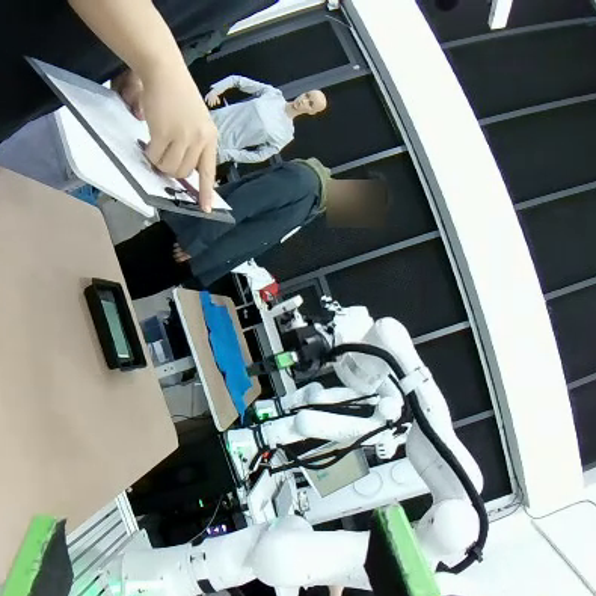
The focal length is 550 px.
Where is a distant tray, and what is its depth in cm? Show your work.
Pixel: (101, 323)
Edge pixels: (100, 280), (128, 369)
Span in pixels = √((128 - 100)² + (369 - 280)²) = 93 px
Actual span ≈ 18.9 cm
Depth = focal length · actual span / span in pixels = 550 · 18.9 / 93 = 111.8 cm
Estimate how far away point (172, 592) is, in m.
1.05
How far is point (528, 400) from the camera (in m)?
4.28
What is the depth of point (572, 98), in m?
3.90
